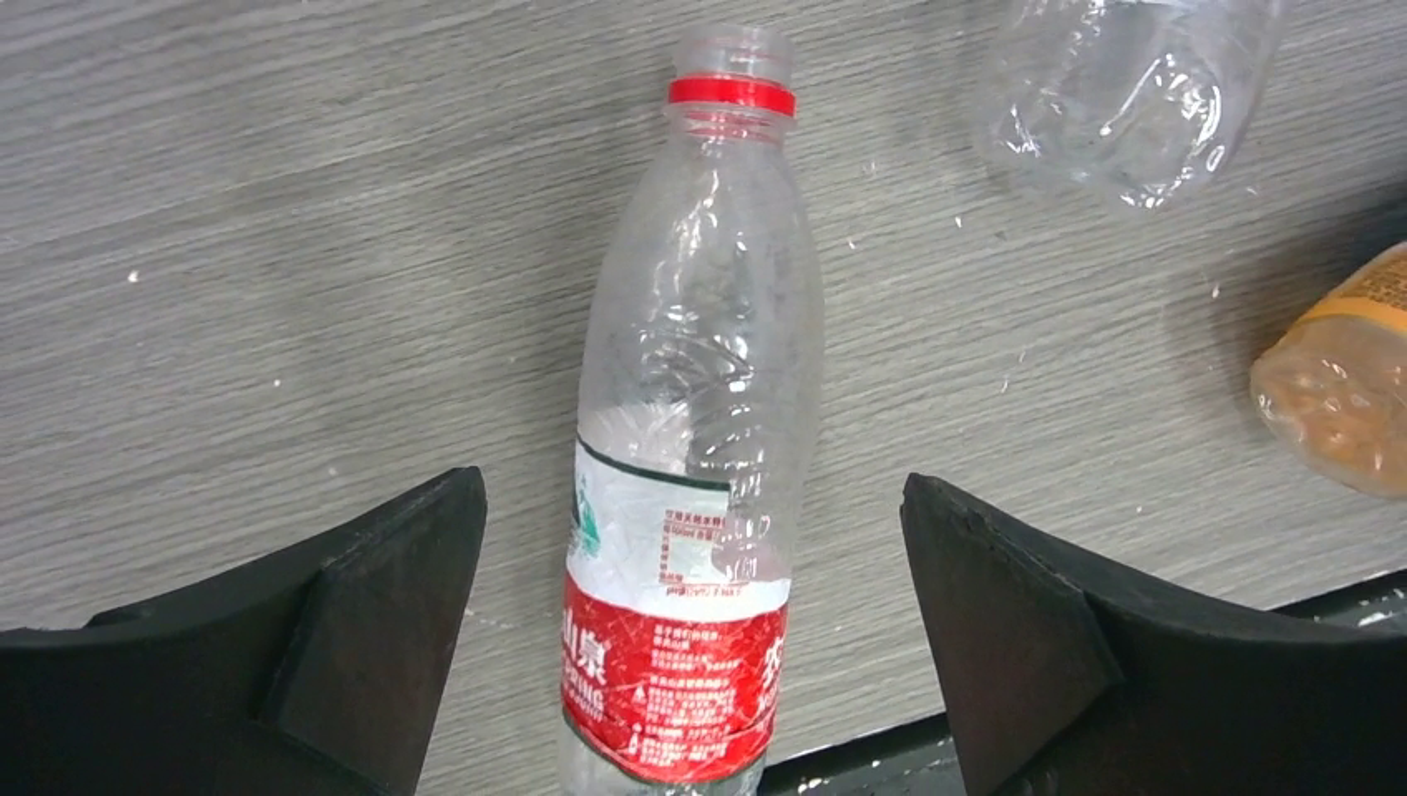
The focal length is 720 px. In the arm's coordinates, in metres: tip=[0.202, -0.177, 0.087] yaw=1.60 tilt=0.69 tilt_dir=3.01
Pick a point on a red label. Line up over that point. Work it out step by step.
Red label: at (666, 680)
Going straight down, the gripper lands at: (680, 467)
Offset right in the picture: about -0.003 m
Offset up in the picture: about -0.055 m
Picture right, in the arm's axes = (cos(yaw), sin(yaw)) = (cos(1.60), sin(1.60)) = (-0.029, 1.000)
Picture up, in the arm's axes = (-sin(yaw), cos(yaw)) = (-1.000, -0.029)
Move = offset right * picture right + offset up * picture up = -0.003 * (-0.029, 1.000) + (-0.055) * (-1.000, -0.029) = (0.055, -0.001) m
New position = tip + move = (0.202, -0.177) + (0.055, -0.001) = (0.257, -0.178) m
Distance to move = sqrt(0.055^2 + (-0.001)^2) = 0.055 m
Lined up before moving (within 0.02 m)? 0.055 >= 0.02, so no
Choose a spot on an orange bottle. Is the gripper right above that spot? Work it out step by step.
Orange bottle: at (1331, 373)
Going straight down, the gripper lands at: (680, 467)
Offset right in the picture: about 0.194 m
Offset up in the picture: about 0.015 m
Picture right, in the arm's axes = (cos(yaw), sin(yaw)) = (cos(1.60), sin(1.60)) = (-0.029, 1.000)
Picture up, in the arm's axes = (-sin(yaw), cos(yaw)) = (-1.000, -0.029)
Move = offset right * picture right + offset up * picture up = 0.194 * (-0.029, 1.000) + 0.015 * (-1.000, -0.029) = (-0.021, 0.194) m
New position = tip + move = (0.202, -0.177) + (-0.021, 0.194) = (0.181, 0.017) m
Distance to move = sqrt((-0.021)^2 + 0.194^2) = 0.195 m
Lined up (within 0.02 m)? 0.195 >= 0.02, so no
